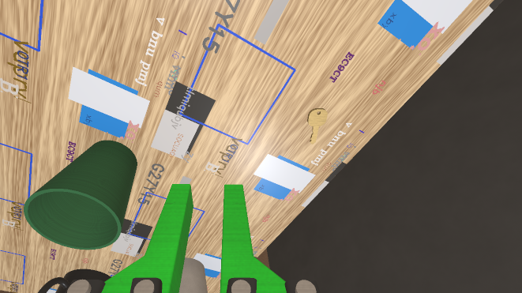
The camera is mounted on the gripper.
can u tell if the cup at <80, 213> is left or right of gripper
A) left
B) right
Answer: A) left
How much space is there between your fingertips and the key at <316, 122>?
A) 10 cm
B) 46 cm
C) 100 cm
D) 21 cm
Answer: D) 21 cm
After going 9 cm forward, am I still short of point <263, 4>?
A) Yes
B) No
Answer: A) Yes
